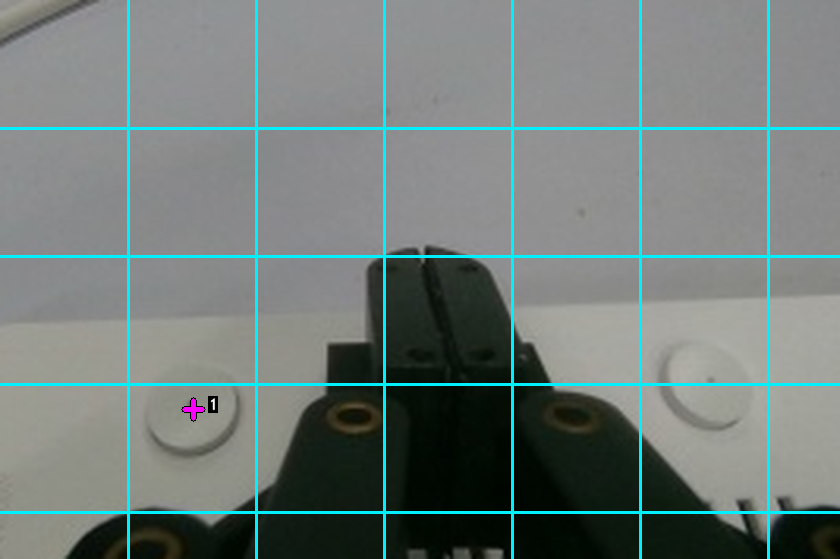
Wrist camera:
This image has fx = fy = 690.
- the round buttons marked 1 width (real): 0.014 metres
